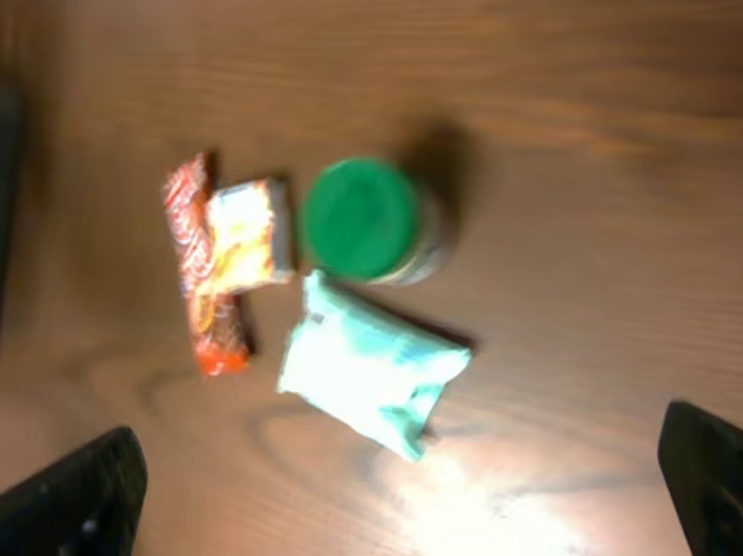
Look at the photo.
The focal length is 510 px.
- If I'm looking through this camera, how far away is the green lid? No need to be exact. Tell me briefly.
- 11 in or so.
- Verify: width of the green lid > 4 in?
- Nope
